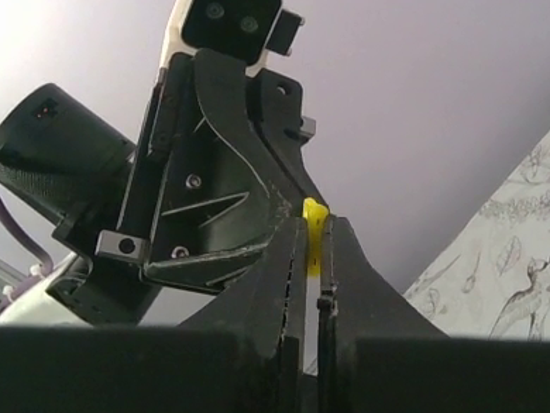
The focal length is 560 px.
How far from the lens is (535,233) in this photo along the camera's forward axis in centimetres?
57.3

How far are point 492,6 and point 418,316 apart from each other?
66.2cm

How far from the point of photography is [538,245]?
1.830 feet

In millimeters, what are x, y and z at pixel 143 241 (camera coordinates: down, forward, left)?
(13, 224, 51)

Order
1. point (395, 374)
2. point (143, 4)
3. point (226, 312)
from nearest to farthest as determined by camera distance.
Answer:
point (395, 374) < point (226, 312) < point (143, 4)

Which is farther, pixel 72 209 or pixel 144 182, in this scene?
pixel 72 209

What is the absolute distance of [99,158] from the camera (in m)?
0.294

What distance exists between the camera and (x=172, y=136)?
9.18 inches

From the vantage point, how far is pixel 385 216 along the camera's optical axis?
29.83 inches

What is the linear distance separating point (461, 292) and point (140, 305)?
41.2 centimetres

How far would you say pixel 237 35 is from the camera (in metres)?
0.270

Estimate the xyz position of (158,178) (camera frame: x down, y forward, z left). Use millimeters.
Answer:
(-12, 239, 49)

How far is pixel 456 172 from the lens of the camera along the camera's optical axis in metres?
0.726

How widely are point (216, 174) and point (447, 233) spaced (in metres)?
0.598

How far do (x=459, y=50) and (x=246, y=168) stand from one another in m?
0.553

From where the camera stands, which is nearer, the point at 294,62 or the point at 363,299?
the point at 363,299

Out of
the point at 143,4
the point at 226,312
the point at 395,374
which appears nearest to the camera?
the point at 395,374

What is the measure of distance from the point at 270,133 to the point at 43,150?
132 millimetres

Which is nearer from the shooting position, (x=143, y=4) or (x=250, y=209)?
(x=250, y=209)

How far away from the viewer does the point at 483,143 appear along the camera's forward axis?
70.8 cm

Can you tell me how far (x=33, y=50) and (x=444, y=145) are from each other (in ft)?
1.752

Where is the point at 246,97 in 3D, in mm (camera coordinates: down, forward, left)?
(-47, 236, 12)

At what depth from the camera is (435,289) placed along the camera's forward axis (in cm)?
68.6
